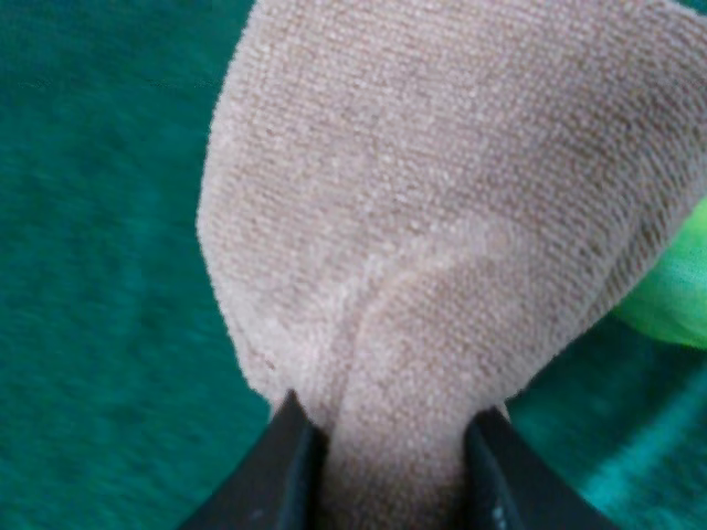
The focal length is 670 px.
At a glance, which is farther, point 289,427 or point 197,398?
point 197,398

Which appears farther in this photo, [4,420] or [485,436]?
[4,420]

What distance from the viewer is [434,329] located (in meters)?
0.103

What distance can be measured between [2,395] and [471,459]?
254 mm

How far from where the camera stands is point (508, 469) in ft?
0.315

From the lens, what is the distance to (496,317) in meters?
0.105

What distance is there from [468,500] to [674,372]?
0.244 meters

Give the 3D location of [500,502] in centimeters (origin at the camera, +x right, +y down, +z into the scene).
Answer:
(2.0, 3.2, 9.4)

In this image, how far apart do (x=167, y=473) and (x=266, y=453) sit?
223mm

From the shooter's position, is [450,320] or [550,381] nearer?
[450,320]

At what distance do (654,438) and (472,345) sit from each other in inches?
10.13

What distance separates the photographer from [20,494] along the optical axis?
0.295 metres

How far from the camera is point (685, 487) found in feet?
1.056

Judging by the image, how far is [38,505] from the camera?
0.971ft

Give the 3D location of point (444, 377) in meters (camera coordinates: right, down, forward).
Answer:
(0.013, 0.016, 0.101)

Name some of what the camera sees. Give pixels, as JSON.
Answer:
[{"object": "cloth", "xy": [442, 188]}]

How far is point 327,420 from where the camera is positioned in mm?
103

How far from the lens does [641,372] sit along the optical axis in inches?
12.55
